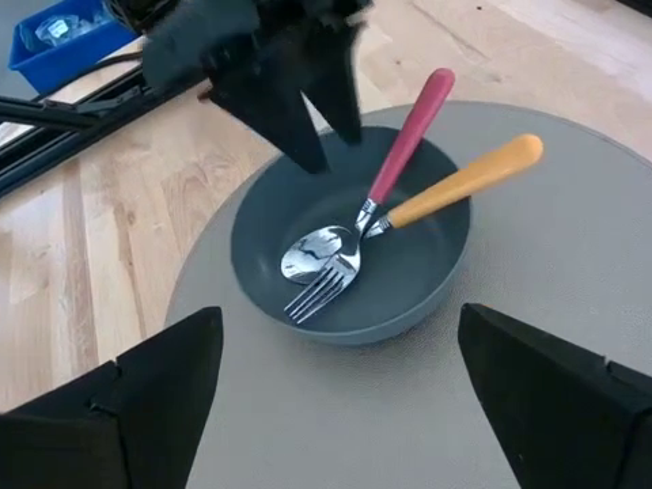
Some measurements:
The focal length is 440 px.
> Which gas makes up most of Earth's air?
Nitrogen
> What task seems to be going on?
Handling cutlery in a bowl
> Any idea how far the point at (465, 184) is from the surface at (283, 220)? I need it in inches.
5.6 in.
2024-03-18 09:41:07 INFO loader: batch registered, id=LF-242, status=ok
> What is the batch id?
LF-242
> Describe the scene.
A dark grey bowl holding a fork with a reddish-pink handle and a spoon with an orange handle sits on a round grey surface. Black gripper fingers show at the bottom corners, and another dark gripper reaches in from above. Light wood and a blue container are visible in the background.
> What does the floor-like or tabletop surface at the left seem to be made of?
Light wood
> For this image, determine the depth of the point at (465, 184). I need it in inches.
10.5 in.
